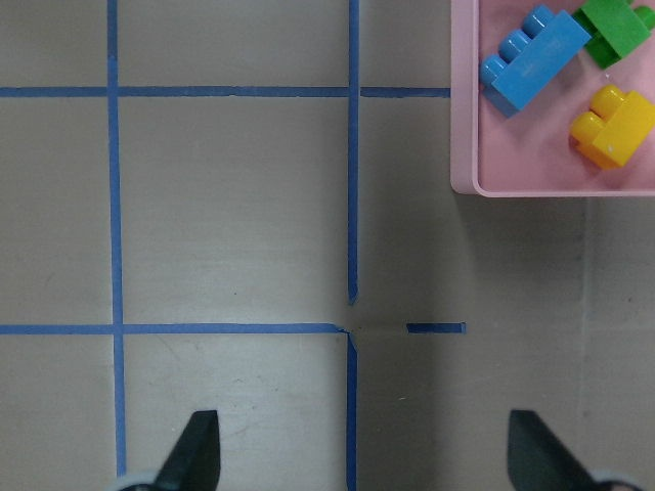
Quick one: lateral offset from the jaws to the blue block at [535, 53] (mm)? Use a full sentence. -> The TCP must translate sideways to align with the blue block at [535, 53], by 175 mm to the right.
